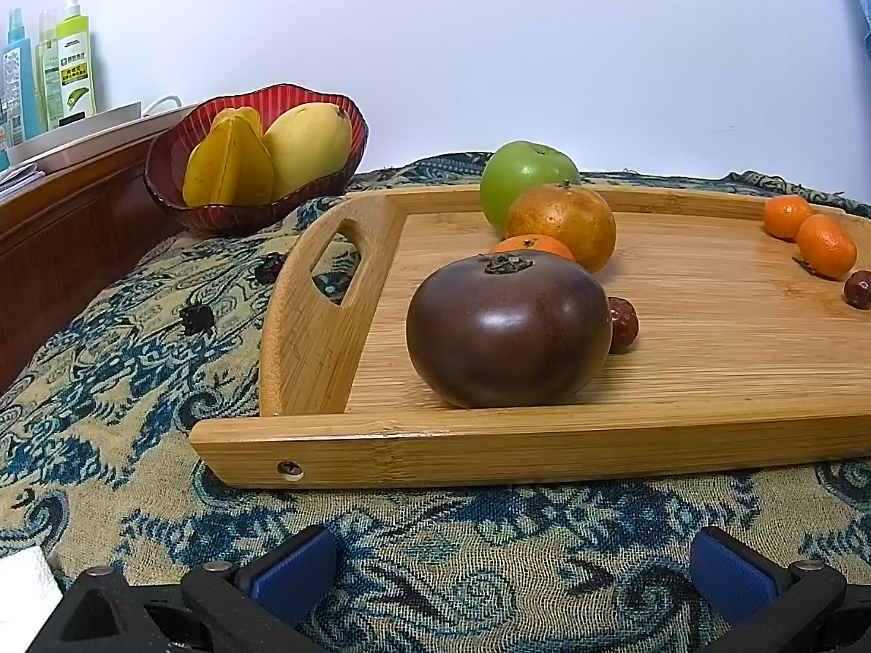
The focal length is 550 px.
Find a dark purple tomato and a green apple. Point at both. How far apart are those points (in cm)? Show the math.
Dark purple tomato: at (509, 328), depth ~ 15.1 cm
Green apple: at (521, 163), depth ~ 27.9 cm
Difference across the image ~ 11.0 cm
Depth difference = 27.9 - 15.1 = 12.8 cm
Total distance = sqrt(difference across the image**2 + depth difference**2) = sqrt(11.0**2 + 12.8**2) = 16.9 cm
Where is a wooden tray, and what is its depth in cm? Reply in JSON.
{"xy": [752, 365], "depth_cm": 21.4}
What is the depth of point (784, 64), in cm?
57.4
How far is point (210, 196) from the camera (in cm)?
38.1
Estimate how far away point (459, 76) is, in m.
0.591
